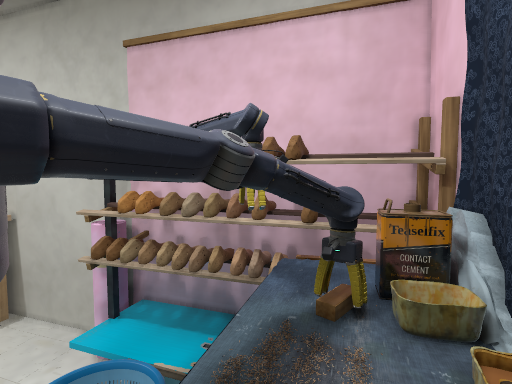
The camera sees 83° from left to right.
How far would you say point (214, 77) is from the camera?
1.771 m

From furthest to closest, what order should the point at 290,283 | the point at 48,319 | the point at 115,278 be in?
the point at 48,319
the point at 115,278
the point at 290,283

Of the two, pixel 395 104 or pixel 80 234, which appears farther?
pixel 80 234

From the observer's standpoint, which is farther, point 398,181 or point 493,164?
point 398,181

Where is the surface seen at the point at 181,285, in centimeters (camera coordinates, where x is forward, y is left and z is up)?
(194.5, 50.2, -63.0)

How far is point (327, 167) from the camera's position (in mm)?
1597

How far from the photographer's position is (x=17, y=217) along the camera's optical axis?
2.423m

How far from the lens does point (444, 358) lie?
547mm

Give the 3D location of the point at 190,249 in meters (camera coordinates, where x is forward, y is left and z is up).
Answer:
(1.480, 0.336, -0.295)

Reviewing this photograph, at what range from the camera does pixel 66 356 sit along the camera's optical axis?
6.356 feet

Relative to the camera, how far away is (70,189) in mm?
2217

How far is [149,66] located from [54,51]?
2.907 feet

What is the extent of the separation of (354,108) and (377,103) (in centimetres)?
11.4

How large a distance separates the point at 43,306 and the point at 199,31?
2.473 m

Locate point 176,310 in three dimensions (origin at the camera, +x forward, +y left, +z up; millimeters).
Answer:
(1871, 515, -768)

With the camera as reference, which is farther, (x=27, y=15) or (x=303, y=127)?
(x=27, y=15)

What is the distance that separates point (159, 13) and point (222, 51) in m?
0.543

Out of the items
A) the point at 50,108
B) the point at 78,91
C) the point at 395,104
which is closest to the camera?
the point at 50,108

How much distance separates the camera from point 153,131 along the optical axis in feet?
1.333

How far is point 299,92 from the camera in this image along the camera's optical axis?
1621 millimetres

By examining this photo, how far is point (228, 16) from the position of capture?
1.732m

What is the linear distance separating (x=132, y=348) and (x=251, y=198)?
1225 millimetres

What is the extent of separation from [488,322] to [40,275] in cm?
290.6
